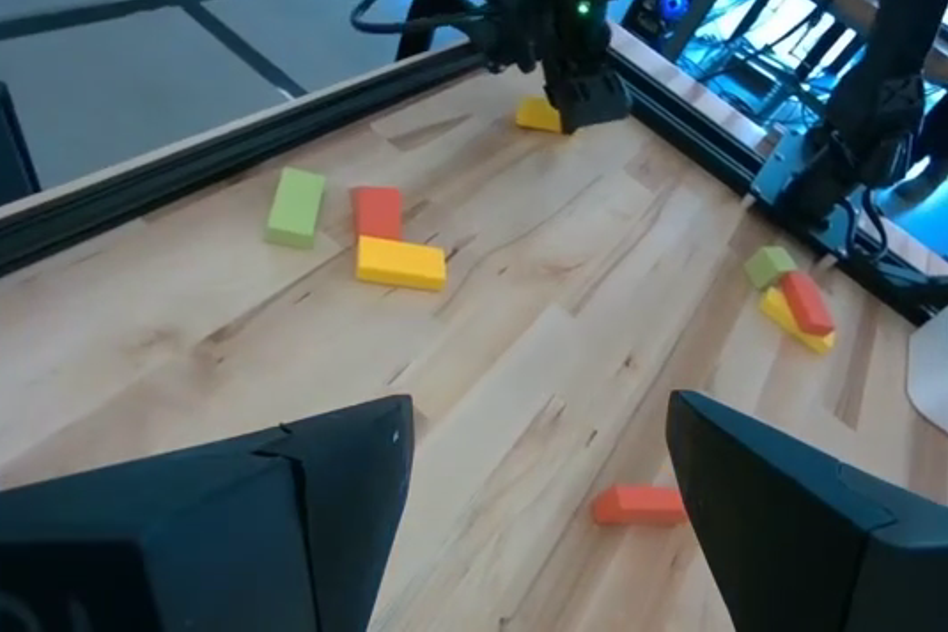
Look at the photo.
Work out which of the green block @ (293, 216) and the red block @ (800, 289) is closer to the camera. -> The green block
